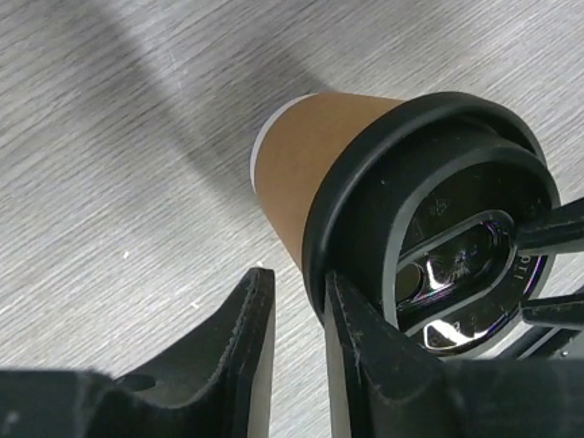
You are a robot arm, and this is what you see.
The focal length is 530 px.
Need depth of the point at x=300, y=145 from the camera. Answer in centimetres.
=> Roughly 17.5 centimetres from the viewpoint.
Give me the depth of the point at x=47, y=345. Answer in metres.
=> I'd estimate 0.220 metres.
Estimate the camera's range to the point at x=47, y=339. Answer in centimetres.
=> 22.0 centimetres, roughly.
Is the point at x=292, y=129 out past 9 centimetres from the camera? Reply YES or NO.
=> YES
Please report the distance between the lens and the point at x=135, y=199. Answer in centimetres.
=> Its depth is about 21.3 centimetres.
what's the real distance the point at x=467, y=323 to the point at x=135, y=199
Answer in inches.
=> It's about 5.2 inches.
